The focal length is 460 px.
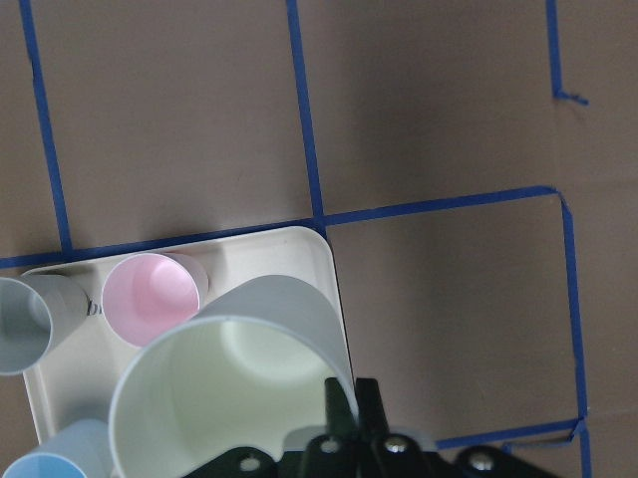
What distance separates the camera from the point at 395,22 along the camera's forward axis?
425 millimetres

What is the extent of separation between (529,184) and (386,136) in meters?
0.146

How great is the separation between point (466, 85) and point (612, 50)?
143 millimetres

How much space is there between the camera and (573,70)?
434 mm

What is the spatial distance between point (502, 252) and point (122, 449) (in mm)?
391

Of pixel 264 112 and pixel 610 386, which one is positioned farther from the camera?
pixel 610 386

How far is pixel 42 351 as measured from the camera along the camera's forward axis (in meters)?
0.387

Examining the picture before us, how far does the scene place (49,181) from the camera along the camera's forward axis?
428 mm

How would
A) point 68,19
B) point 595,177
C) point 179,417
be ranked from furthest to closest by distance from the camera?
point 595,177, point 68,19, point 179,417

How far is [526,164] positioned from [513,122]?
0.042 meters

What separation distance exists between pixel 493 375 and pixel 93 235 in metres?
0.411

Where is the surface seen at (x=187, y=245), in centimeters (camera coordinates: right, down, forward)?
(-12.4, 0.4, 43.0)

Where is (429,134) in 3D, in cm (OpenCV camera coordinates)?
(10.1, -10.0, 43.6)

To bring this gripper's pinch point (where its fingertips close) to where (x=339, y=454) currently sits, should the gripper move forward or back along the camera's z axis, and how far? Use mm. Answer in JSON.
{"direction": "back", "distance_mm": 50}

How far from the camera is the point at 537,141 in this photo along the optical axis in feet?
1.443

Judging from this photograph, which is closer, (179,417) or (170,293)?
(179,417)

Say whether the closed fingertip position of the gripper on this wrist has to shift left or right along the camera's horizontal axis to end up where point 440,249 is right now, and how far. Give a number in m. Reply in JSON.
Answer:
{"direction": "right", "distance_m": 0.102}

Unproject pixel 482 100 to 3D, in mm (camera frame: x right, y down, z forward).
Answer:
(152, -133, 435)

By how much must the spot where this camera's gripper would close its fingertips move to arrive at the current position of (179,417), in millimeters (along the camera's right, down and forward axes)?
(-68, 12, 22)

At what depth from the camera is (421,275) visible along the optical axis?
0.448 m

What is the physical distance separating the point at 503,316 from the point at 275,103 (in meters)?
0.301

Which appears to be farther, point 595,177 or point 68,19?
point 595,177

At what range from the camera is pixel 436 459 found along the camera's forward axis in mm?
116

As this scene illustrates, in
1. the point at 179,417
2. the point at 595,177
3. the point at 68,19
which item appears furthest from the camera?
the point at 595,177

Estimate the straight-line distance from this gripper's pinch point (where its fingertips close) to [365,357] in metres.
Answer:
0.301

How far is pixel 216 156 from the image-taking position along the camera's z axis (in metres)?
0.432

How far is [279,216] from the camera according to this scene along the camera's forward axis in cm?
43.9
